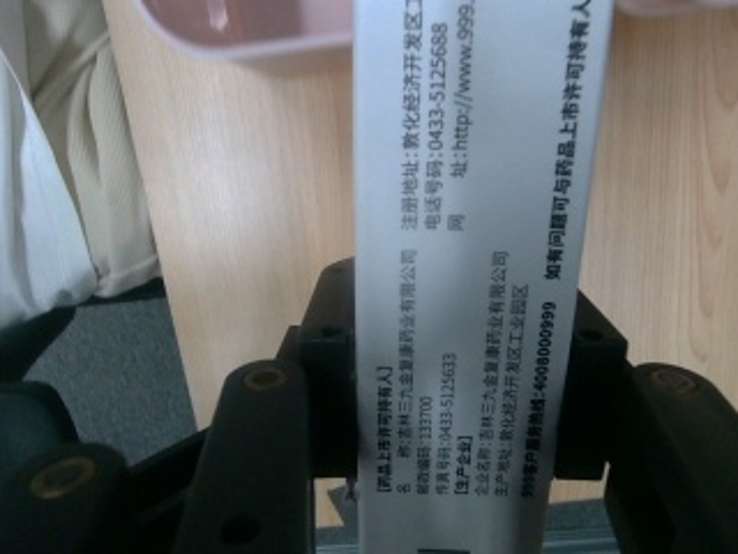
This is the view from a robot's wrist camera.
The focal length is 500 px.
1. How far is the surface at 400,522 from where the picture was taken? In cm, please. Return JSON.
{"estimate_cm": 8.0}
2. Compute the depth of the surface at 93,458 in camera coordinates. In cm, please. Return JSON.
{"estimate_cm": 6.0}
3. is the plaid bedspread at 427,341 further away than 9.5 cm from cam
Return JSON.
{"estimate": null}
